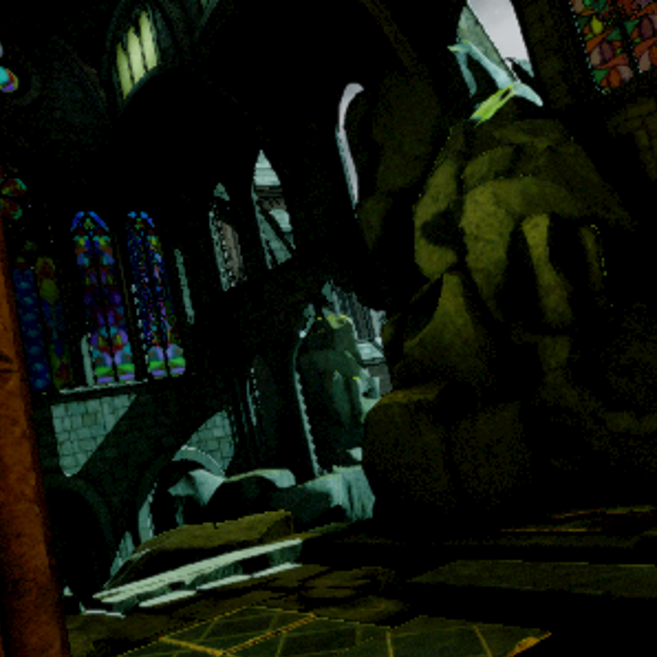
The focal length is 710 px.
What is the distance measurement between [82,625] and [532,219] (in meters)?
11.2

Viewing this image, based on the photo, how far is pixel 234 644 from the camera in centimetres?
629

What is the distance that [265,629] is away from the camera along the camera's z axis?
21.8 ft

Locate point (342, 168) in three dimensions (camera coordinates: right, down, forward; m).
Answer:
(0.28, -4.96, 22.37)

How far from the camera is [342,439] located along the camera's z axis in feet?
91.6

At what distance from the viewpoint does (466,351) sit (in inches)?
596

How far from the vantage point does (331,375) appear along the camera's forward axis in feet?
92.5

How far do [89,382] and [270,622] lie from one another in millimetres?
17790

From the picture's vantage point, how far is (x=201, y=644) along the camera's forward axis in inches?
253

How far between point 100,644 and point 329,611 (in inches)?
95.1

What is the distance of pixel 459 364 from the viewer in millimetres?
15243

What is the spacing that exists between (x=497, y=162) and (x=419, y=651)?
12.6 m

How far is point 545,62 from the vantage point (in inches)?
683

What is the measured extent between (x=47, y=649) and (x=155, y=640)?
6.82 m

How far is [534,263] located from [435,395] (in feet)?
10.4

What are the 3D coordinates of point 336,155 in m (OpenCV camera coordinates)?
(0.08, -5.40, 22.46)

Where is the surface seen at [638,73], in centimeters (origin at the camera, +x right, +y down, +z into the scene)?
(624, -531, 1624)

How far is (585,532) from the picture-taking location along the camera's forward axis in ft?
42.4
